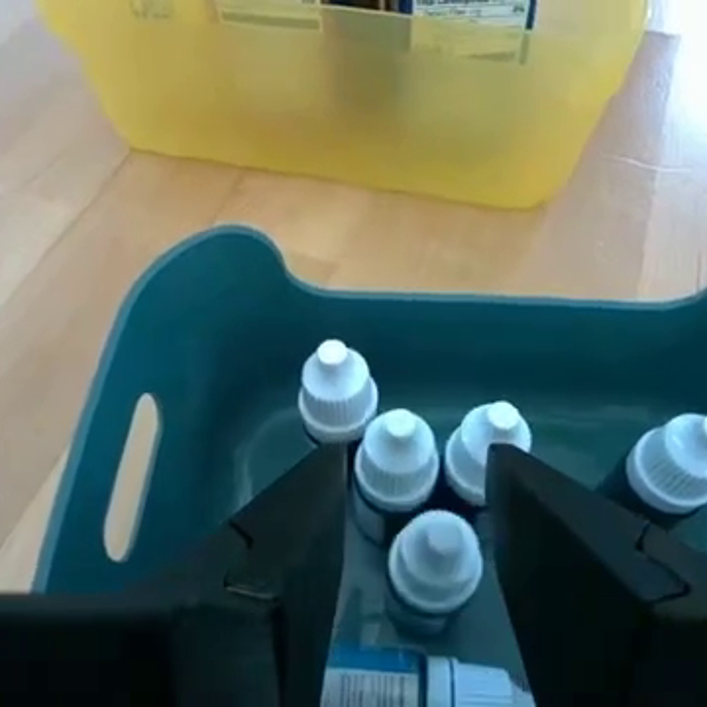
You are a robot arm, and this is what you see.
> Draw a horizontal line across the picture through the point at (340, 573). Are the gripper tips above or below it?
Above
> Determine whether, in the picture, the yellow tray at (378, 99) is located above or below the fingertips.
Above
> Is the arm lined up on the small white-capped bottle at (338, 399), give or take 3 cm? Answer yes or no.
Yes
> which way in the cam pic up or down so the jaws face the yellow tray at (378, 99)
up
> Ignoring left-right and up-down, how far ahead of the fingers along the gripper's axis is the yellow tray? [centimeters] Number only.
11.9
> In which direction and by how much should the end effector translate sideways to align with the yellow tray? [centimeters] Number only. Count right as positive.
-0.3
